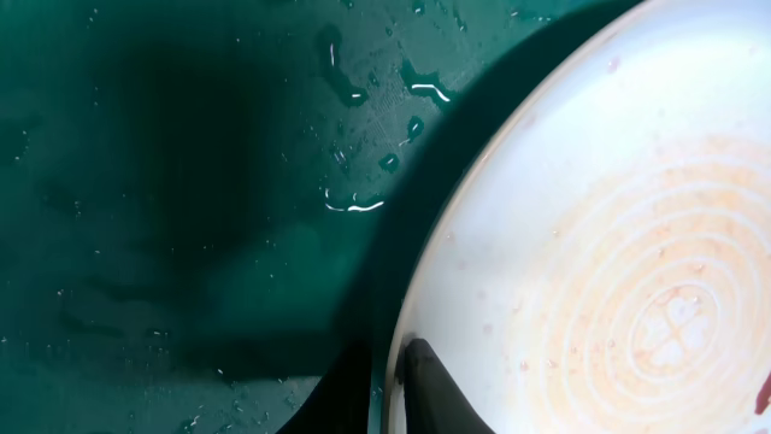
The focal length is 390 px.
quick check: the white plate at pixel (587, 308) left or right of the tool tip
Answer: It's right for the white plate at pixel (587, 308).
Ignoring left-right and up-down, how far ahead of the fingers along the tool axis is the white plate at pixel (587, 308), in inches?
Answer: 0.5 inches along the approach axis.
